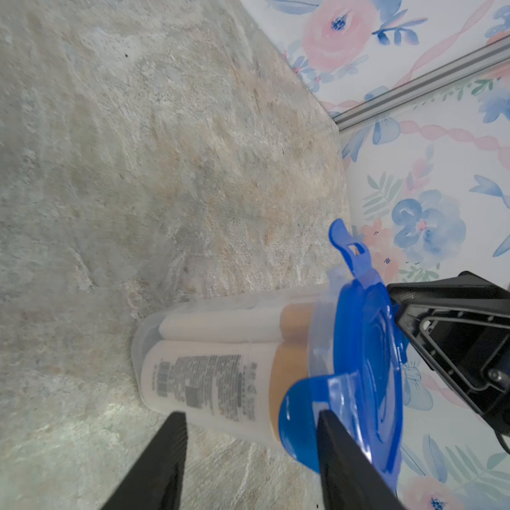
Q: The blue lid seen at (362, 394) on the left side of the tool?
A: no
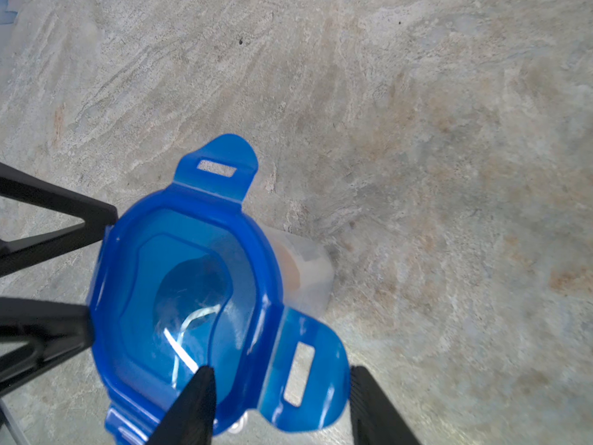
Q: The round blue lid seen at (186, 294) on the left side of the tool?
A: yes
